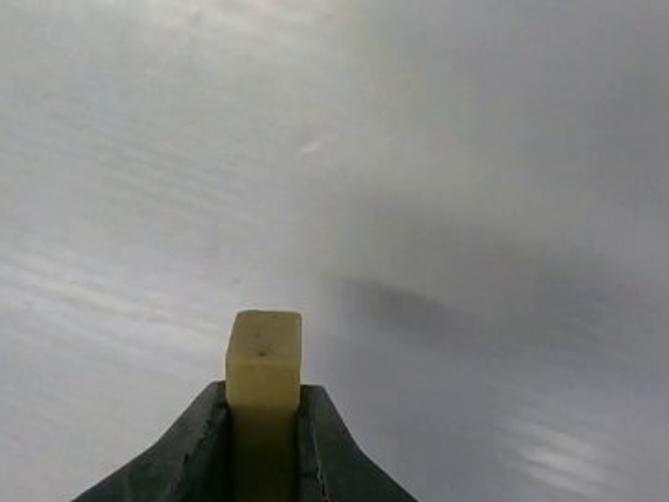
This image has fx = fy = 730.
Question: which of point <399, 314> and point <164, 471> does the camera see from farther away
Answer: I think point <399, 314>.

Question: What's the distance from my viewpoint to point <587, 32>, in m?
Answer: It's about 0.166 m away.

Question: Depth of point <53, 226> from the viewer, in m?
Answer: Maybe 0.184 m.

